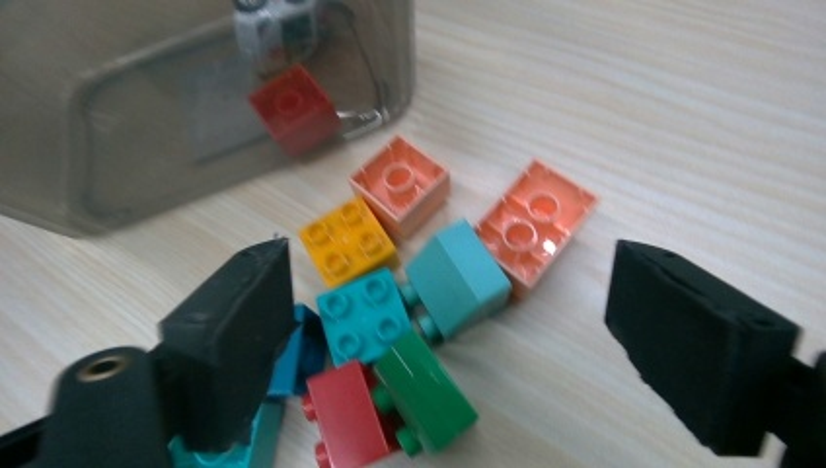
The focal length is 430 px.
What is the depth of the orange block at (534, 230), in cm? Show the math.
Real size ≈ 3.1 cm
Edges: (498, 203), (560, 250)
Size in the image = √((560 − 498)² + (250 − 203)²) = 78 px
Depth = focal length × real size / size in the image = 430 × 3.1 / 78 = 17.1 cm
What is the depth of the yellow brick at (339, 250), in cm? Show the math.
Real size ≈ 3.0 cm
Edges: (316, 264), (381, 228)
Size in the image = √((381 − 316)² + (264 − 228)²) = 74 px
Depth = focal length × real size / size in the image = 430 × 3.0 / 74 = 17.4 cm
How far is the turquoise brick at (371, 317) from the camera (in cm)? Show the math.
Real size ≈ 3.0 cm
Edges: (329, 335), (403, 305)
Size in the image = √((403 − 329)² + (335 − 305)²) = 80 px
Depth = focal length × real size / size in the image = 430 × 3.0 / 80 = 16.1 cm
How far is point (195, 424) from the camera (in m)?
0.065
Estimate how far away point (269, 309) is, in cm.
8.2
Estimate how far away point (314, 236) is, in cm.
17.8
